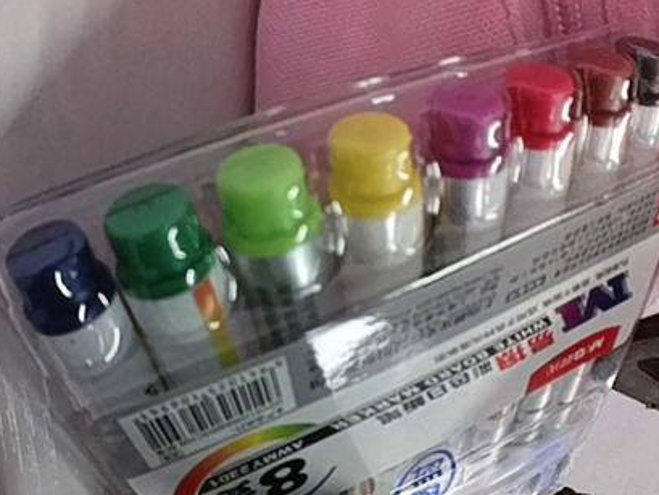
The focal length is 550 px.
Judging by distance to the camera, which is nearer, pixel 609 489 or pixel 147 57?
pixel 147 57

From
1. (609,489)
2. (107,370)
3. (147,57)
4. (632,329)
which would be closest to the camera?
(107,370)

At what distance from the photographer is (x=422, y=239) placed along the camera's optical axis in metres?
0.066

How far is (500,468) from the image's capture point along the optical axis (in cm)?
11.1

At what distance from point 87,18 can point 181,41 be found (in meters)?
0.021

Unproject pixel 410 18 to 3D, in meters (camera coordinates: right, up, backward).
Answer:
(0.015, 0.040, -0.090)

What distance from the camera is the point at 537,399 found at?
0.098m

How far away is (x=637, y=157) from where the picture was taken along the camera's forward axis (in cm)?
7.7

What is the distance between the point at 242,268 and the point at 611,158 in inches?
2.23

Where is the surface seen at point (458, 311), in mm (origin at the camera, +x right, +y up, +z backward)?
(17, -8, -70)

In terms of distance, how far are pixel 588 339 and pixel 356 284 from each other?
5.6cm

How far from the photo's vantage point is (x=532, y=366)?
0.292 feet

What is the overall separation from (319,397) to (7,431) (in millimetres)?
43

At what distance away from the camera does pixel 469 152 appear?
0.207ft

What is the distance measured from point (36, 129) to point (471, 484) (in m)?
0.106

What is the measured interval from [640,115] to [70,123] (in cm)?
8.4

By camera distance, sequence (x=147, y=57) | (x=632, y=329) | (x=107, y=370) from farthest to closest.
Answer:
(x=632, y=329), (x=147, y=57), (x=107, y=370)

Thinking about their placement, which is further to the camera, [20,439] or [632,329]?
[632,329]

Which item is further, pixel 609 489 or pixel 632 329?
pixel 609 489

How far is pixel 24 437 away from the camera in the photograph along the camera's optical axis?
6.5cm

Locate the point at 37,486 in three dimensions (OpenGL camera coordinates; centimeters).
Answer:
(-4.3, -3.6, -6.8)

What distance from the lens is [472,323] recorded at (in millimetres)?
73

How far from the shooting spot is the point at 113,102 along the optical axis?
2.86 inches
